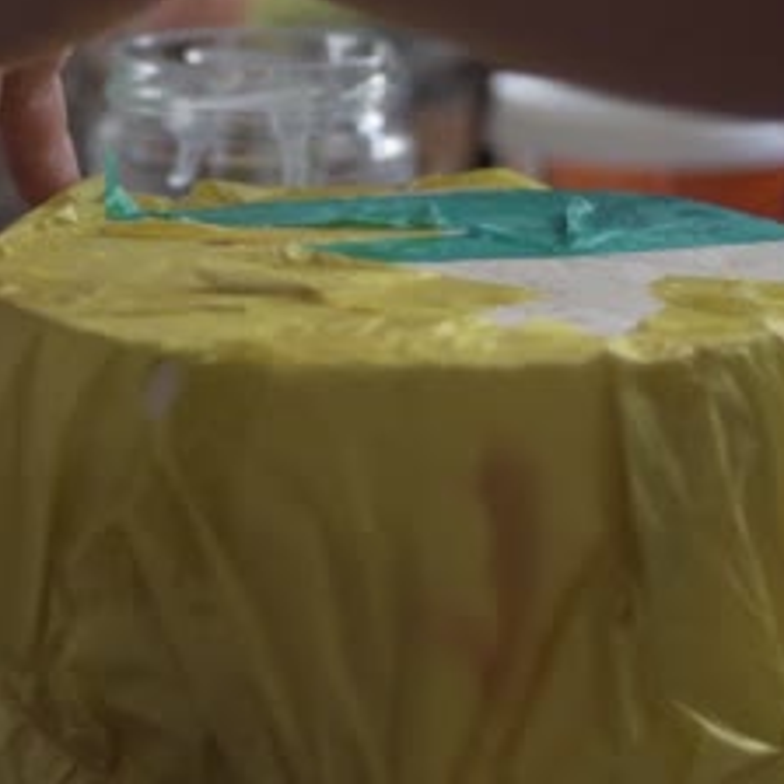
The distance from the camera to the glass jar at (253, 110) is 123.8 cm.
